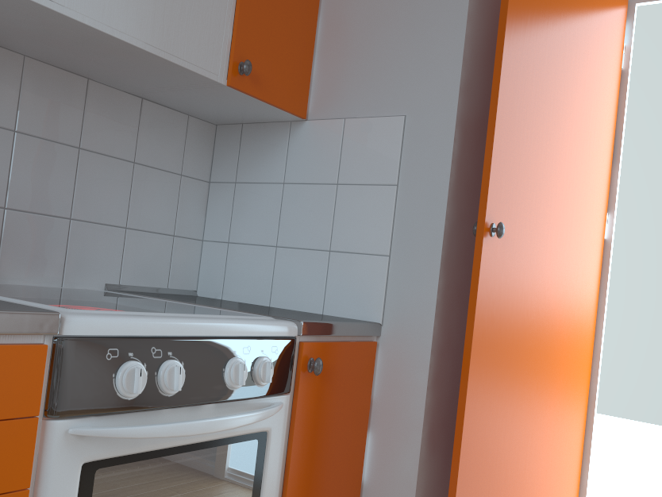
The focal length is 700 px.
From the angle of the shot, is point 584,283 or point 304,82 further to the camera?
point 584,283

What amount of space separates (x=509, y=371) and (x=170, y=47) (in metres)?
1.17

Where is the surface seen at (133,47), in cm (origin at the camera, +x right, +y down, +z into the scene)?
(-43, -44, 152)

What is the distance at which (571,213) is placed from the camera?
2.14 metres

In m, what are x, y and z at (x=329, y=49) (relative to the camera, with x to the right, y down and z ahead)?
(0.00, -0.57, 2.03)

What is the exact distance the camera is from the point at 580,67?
213 cm

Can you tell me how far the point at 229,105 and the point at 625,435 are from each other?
40.6 ft

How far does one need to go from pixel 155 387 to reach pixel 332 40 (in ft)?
4.03

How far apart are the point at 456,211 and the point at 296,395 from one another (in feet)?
2.12

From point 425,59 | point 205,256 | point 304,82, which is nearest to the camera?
point 425,59

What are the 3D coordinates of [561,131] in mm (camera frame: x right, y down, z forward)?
(656, -334, 2046)

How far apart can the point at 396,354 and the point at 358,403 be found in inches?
6.3

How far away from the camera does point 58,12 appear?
1345mm

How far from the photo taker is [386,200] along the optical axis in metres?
1.87

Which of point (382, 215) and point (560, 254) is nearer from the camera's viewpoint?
point (382, 215)

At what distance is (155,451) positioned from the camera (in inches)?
47.3

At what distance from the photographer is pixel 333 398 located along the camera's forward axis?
1668 millimetres

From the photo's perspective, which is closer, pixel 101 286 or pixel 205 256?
pixel 101 286

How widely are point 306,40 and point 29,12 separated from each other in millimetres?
840

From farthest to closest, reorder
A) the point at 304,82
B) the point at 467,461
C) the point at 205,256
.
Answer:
the point at 205,256 → the point at 304,82 → the point at 467,461

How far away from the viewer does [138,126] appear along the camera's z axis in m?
1.97

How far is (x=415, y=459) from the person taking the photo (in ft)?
5.75

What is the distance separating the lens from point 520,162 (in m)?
1.84
